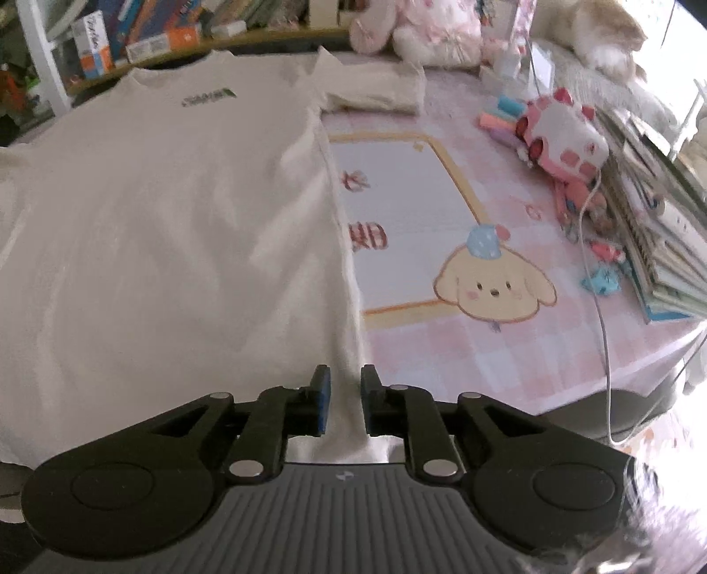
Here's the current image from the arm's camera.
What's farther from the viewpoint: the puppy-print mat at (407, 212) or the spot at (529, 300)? The puppy-print mat at (407, 212).
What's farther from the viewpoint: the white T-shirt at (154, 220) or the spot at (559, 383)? The white T-shirt at (154, 220).
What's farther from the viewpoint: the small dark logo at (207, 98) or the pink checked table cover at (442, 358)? The small dark logo.
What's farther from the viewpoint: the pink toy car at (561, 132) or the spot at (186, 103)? The spot at (186, 103).
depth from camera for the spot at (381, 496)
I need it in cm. Roughly 5.0 centimetres.
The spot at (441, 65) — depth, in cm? Roughly 42.2 centimetres.
